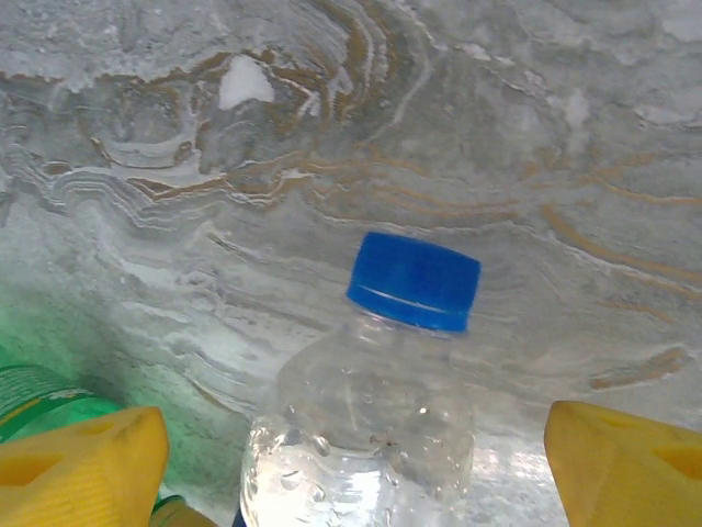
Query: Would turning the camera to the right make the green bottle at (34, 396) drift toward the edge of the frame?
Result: yes
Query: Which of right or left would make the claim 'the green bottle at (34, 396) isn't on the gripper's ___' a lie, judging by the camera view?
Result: left
